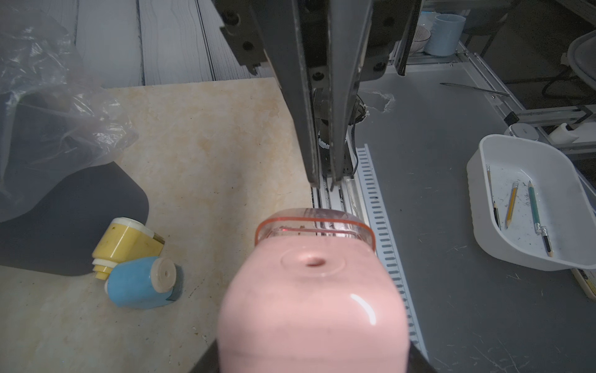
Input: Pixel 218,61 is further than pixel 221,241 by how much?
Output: 24.1 cm
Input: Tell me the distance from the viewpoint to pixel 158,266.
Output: 29.5 cm
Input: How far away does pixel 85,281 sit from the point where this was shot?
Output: 35.7 cm
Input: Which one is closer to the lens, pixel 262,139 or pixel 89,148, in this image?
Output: pixel 89,148
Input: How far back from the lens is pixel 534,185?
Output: 43.7 cm
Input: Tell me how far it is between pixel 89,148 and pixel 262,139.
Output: 31.2 cm
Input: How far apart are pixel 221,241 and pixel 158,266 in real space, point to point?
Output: 11.0 cm
